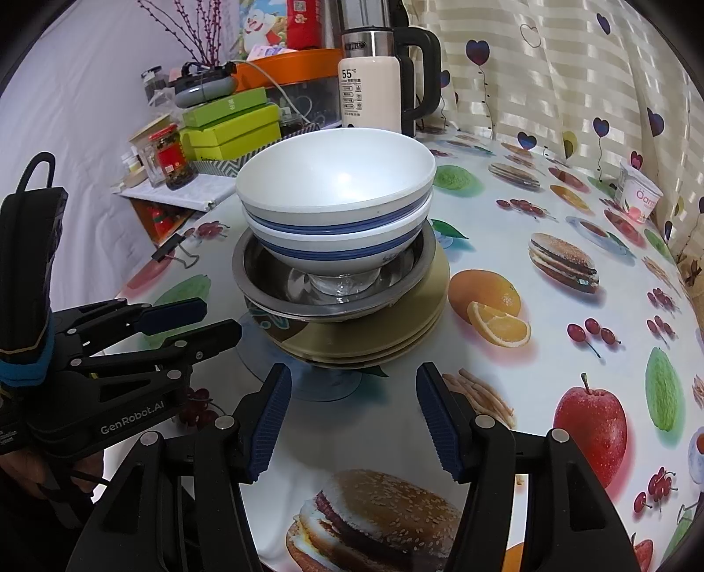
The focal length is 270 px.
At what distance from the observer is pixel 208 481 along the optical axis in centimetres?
4.9

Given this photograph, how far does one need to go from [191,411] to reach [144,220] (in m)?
0.977

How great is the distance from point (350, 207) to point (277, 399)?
7.9 cm

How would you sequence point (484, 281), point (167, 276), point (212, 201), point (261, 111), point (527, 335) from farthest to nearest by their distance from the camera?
point (261, 111), point (212, 201), point (167, 276), point (484, 281), point (527, 335)

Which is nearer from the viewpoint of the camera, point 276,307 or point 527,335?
point 276,307

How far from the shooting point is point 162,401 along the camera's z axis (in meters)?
0.088

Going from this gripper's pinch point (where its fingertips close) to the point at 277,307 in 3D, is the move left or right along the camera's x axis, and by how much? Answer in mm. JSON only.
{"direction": "left", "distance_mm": 37}

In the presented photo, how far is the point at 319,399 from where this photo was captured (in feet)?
0.530

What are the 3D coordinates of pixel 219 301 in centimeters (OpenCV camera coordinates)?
(-12.0, 0.2, 22.4)

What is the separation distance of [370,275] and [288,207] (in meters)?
0.083

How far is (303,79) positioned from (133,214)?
2.629ft

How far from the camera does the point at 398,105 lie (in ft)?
1.217

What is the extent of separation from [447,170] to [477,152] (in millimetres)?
141

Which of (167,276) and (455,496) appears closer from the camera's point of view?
(455,496)

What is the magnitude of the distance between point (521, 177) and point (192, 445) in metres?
0.499

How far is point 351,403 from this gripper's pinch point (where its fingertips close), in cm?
4.1

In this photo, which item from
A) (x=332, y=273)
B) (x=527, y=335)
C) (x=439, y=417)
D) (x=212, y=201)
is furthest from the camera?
(x=212, y=201)

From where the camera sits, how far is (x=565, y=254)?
227 mm

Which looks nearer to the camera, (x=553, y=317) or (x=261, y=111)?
(x=553, y=317)

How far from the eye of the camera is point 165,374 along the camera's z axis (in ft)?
0.313

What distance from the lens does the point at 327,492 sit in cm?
12.3

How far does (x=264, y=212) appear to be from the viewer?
0.110 metres

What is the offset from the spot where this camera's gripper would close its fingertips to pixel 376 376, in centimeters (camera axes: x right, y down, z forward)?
(1.5, 1.4, 3.9)

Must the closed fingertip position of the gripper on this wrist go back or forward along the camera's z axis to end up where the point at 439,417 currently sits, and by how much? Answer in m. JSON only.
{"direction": "back", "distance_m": 0.046}

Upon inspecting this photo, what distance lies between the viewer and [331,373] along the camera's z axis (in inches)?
6.81

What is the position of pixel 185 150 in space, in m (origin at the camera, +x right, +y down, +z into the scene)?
(-0.377, -0.337, 0.459)

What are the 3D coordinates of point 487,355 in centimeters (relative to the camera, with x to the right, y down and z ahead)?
(9.5, 3.9, 16.8)
